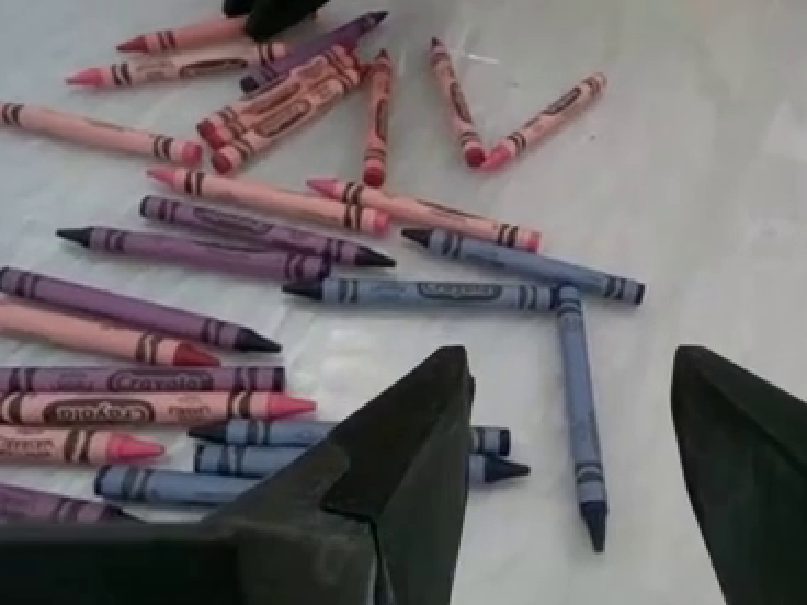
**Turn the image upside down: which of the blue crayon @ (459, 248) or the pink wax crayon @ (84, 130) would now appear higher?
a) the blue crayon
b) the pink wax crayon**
a

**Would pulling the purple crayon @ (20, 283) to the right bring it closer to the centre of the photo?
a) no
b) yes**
b

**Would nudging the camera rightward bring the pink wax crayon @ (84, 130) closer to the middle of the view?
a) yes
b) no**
b

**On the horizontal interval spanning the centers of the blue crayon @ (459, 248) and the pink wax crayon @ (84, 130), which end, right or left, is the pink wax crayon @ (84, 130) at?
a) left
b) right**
a

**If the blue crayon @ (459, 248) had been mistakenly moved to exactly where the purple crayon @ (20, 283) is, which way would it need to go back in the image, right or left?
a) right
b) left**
a

